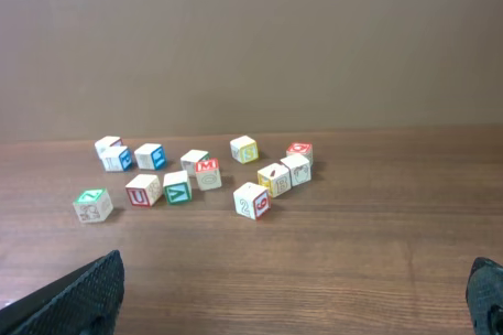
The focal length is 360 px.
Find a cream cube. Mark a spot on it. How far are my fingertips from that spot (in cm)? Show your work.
Where the fingertips would meet: at (294, 274), depth ≈ 9.5 cm
Cream cube: at (251, 195), depth ≈ 41.5 cm
Ahead = object depth - fingertip depth = 41.5 - 9.5 = 32.0 cm
Right of the fingertips ≈ -5.1 cm
Down from the fingertips ≈ 2.5 cm
Distance = √(ahead² + right² + down²) = √(32.0² + (-5.1)² + 2.5²) = 32.5 cm
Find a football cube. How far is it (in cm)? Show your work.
Pixel: (93, 204)
Opposite edges: (87, 189), (98, 221)
Size in the image = √((98 - 87)² + (221 - 189)²) = 34 px
Physical size ≈ 4.2 cm
Distance from the camera = focal length · physical size / size in the image = 360 · 4.2 / 34 = 44.5 cm
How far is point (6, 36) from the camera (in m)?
0.618
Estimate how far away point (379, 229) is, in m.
0.385
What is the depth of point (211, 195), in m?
0.476
